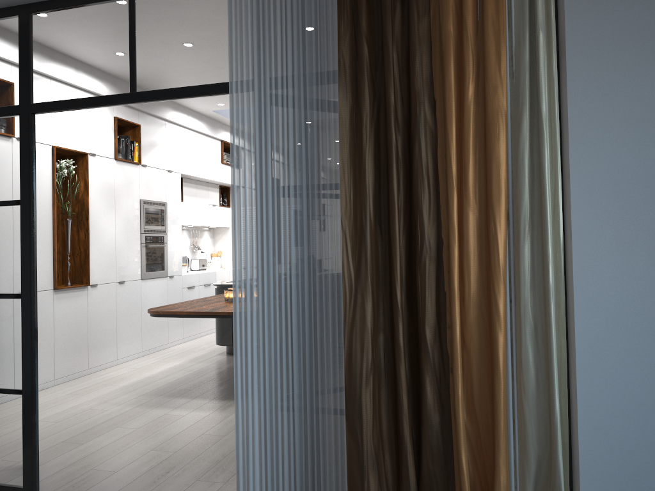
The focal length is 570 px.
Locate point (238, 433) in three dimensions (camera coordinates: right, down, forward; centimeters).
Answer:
(-38, 87, 244)

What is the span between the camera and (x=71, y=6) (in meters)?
3.03

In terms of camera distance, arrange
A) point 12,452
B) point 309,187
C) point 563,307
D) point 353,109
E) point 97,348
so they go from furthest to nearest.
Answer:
point 97,348
point 12,452
point 309,187
point 353,109
point 563,307

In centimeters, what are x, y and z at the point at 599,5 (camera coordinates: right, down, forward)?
(102, -84, 212)

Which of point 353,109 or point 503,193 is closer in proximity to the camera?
point 503,193

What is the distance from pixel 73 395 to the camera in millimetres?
5236

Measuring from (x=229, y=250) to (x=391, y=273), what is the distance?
805 centimetres

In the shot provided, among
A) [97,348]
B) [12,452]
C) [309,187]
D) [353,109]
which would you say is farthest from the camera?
[97,348]

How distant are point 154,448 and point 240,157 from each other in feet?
7.76

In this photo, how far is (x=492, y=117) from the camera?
2.11m

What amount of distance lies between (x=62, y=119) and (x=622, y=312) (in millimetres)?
5521

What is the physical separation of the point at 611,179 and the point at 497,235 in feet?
1.56

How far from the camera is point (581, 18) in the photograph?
2138 millimetres

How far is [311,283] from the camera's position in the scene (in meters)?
2.35

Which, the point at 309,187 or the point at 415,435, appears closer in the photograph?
the point at 415,435

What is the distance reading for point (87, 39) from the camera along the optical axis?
3012 millimetres

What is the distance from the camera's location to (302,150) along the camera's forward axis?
7.81 feet

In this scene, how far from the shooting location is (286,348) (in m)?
2.41

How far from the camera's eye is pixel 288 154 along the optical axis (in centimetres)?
242

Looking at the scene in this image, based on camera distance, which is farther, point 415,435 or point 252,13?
point 252,13

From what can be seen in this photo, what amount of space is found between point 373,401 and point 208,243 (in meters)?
8.05

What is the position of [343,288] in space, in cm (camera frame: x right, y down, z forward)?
(6, 22, 216)

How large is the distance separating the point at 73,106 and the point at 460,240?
216 cm
